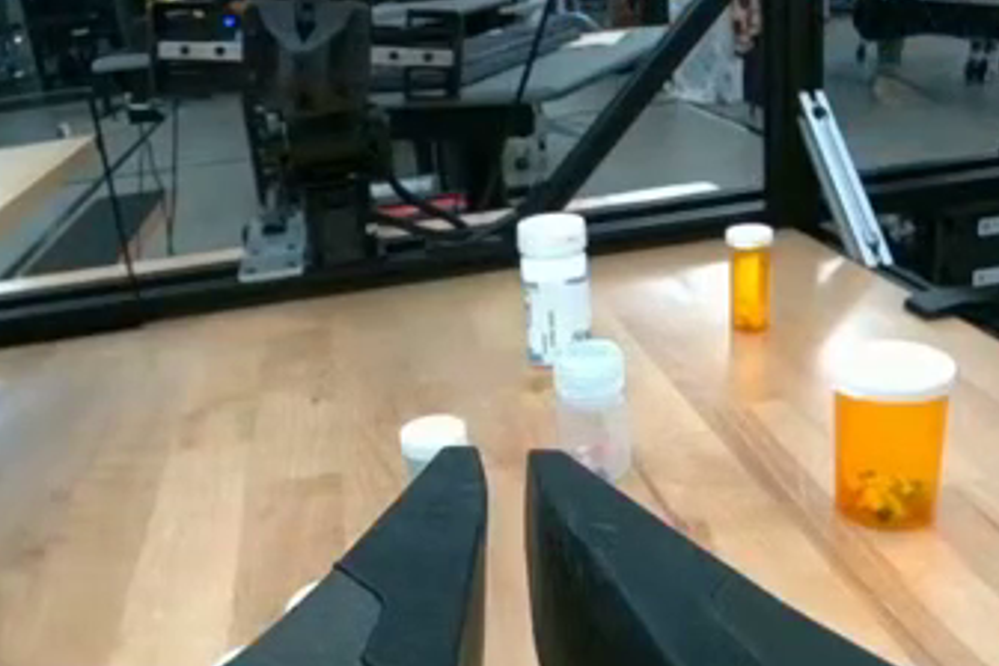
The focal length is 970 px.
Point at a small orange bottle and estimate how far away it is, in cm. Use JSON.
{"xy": [747, 236], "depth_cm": 57.2}
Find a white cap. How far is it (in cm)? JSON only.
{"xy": [893, 370], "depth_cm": 37.3}
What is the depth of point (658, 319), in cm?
62.2
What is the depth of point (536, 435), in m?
0.499
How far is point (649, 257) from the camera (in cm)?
74.0
